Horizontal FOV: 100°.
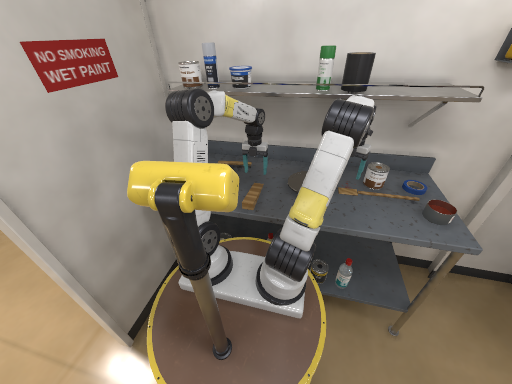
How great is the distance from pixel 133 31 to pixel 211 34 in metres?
0.408

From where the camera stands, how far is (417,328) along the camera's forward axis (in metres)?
1.446

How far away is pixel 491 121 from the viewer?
1117 millimetres

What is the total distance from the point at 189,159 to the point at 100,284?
102.5 centimetres

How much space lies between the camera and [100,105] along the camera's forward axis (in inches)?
40.28

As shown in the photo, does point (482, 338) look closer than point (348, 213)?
No

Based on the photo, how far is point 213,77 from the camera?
43.19 inches

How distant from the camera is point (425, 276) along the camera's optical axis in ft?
5.727

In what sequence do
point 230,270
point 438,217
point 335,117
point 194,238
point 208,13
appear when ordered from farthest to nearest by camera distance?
point 208,13 > point 438,217 > point 230,270 > point 335,117 > point 194,238

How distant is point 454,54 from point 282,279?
129.0 cm

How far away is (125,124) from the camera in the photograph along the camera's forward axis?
117.2 cm

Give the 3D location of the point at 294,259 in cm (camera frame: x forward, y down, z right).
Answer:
(58.1, 18.2, 10.4)

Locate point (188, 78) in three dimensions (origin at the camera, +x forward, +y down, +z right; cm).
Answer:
(112.8, -59.4, -35.3)

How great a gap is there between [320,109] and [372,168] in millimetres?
458

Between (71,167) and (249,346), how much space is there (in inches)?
39.52

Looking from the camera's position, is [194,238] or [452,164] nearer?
[194,238]

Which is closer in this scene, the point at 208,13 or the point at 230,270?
the point at 230,270

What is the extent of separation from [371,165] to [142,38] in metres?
1.467

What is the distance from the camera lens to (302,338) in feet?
2.090

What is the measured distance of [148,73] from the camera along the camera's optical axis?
128.5cm

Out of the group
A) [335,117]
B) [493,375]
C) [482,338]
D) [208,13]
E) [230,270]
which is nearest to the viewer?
[335,117]

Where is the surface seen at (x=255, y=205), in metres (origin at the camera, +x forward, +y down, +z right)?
(1.132, 0.071, -0.003)

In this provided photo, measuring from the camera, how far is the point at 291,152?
4.842 ft
